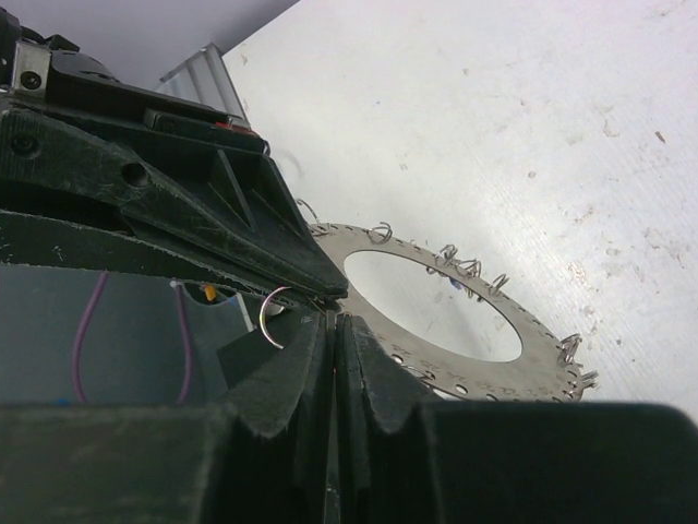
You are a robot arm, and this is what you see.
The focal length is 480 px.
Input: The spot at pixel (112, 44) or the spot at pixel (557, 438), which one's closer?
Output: spot at pixel (557, 438)
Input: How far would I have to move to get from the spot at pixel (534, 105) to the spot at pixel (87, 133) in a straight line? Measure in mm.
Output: 427
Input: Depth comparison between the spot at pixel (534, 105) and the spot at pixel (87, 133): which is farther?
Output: spot at pixel (534, 105)
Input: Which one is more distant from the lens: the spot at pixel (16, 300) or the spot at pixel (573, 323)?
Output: spot at pixel (16, 300)
